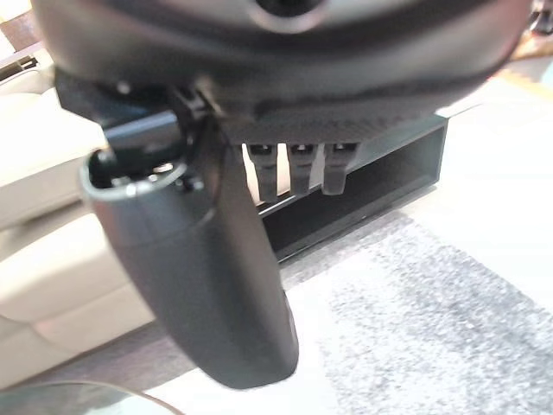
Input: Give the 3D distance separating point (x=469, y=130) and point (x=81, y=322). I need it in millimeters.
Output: My estimate is 1128 mm.
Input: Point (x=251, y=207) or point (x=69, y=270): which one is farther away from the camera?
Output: Point (x=69, y=270) is the farther one.
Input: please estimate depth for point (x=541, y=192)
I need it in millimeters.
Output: It's roughly 588 mm from the lens.
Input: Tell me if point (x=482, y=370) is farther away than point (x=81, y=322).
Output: no
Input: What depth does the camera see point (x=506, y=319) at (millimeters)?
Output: Close to 442 mm.
